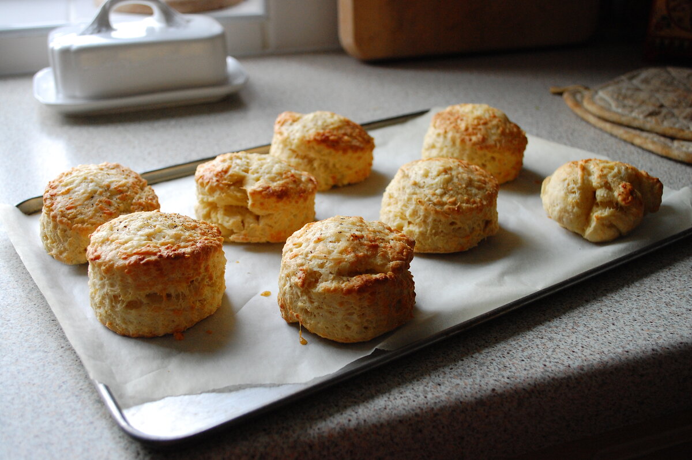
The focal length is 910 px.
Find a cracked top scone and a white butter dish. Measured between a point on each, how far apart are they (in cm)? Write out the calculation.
Cracked top scone: at (346, 278), depth ≈ 45.9 cm
White butter dish: at (135, 100), depth ≈ 73.8 cm
Difference in the image plane ≈ 21.6 cm
Depth difference = 73.8 − 45.9 = 27.9 cm
Straight-line distance = √(difference in the image plane² + depth difference²) = √(21.6² + 27.9²) = 35.3 cm
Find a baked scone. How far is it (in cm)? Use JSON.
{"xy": [155, 273], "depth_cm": 45.4}
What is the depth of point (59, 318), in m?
0.467
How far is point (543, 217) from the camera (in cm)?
58.3
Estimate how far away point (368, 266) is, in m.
0.468
